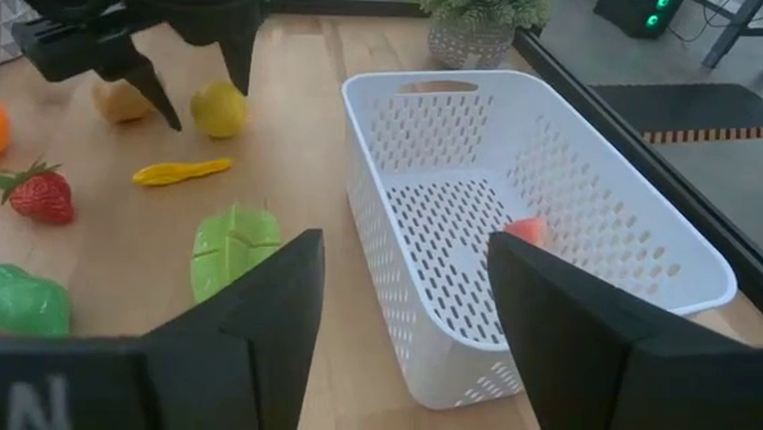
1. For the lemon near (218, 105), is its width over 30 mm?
yes
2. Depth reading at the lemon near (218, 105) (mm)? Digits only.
342
